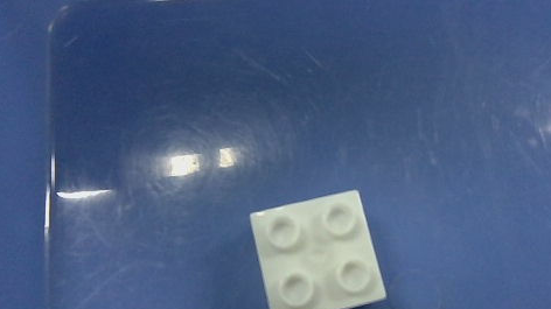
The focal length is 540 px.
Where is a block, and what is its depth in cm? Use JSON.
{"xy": [314, 245], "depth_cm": 15.2}
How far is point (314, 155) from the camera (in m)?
0.18
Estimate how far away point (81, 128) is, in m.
0.18
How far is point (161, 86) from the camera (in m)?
0.18
